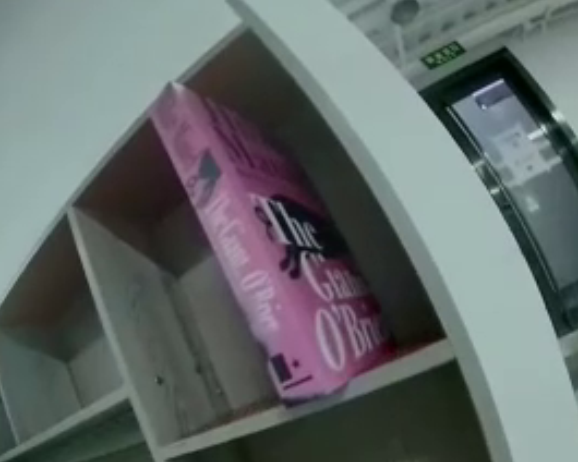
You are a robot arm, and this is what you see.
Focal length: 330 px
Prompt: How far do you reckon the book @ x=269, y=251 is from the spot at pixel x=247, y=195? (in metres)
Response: 0.045 m

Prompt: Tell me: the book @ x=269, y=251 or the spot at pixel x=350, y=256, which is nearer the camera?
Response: The book @ x=269, y=251

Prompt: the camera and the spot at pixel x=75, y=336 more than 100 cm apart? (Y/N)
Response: N

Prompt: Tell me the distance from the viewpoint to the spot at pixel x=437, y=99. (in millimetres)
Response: 3240 mm

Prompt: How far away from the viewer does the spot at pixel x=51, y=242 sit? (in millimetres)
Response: 343 mm

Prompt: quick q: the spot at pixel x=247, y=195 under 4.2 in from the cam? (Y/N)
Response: N

